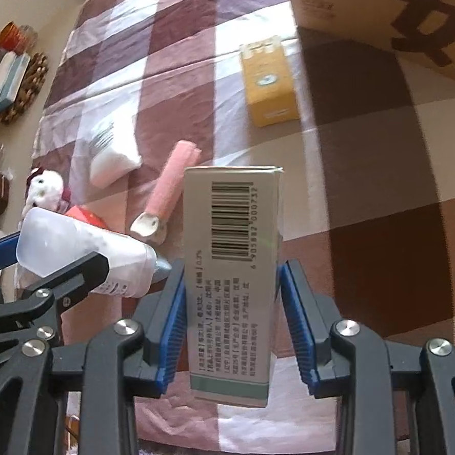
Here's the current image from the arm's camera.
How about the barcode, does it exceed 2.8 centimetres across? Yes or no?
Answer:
no
